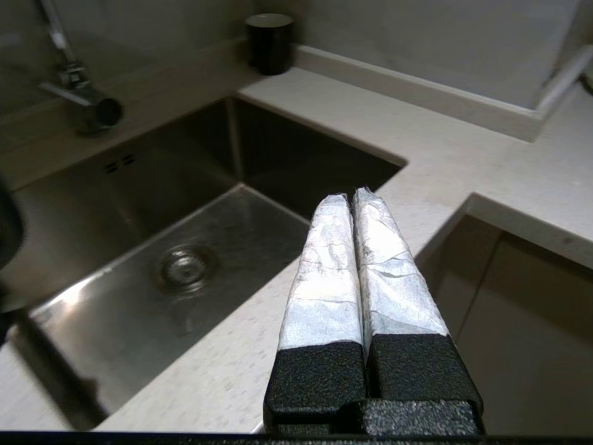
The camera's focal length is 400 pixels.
What's the depth to the surface at [160, 330], in millimeters? 646mm
What's the depth to the surface at [566, 406], in millimeters? 660mm
What's the depth to the surface at [123, 132], in millimeters? 682mm
What's the depth to the surface at [214, 245], in millimeters? 787mm
